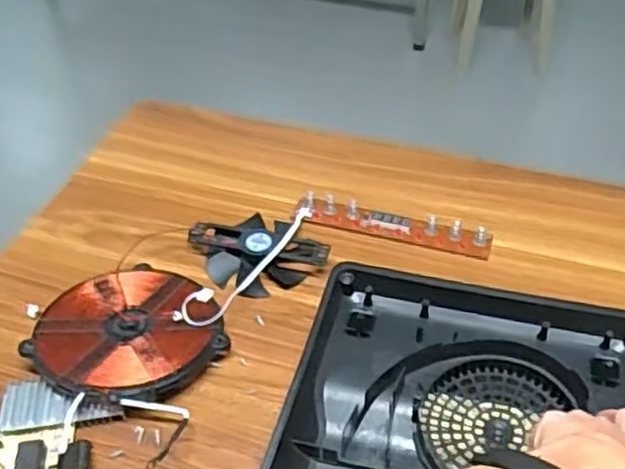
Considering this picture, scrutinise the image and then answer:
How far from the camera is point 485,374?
589 mm

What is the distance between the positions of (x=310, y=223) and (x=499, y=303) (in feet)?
0.718

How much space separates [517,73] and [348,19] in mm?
641

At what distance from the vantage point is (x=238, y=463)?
564 millimetres

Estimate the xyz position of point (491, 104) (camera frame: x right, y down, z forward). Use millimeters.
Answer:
(628, -452, 2502)

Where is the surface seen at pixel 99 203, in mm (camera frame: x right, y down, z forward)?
(-229, -33, 785)

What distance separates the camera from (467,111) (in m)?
2.523

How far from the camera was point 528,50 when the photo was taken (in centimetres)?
245.8

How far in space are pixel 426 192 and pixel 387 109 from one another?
6.063 ft

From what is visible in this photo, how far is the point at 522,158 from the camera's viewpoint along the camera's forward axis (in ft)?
8.115

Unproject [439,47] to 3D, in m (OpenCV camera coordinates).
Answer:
(0.442, -0.645, 2.494)

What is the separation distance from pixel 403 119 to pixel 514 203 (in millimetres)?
1849

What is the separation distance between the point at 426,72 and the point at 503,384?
6.867ft

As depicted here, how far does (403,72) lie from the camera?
2556 millimetres

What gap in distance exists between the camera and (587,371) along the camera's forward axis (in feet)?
1.877

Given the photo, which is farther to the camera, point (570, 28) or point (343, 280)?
point (570, 28)

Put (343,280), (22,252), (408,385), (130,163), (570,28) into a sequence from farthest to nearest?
(570,28) → (130,163) → (22,252) → (343,280) → (408,385)

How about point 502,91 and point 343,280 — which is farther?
point 502,91

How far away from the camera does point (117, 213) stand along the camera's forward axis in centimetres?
78.4

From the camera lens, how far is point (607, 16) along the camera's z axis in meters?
2.557

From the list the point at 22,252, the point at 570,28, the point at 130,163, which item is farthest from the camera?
the point at 570,28

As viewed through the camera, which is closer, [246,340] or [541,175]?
[246,340]

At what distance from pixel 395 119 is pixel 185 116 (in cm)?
174.7
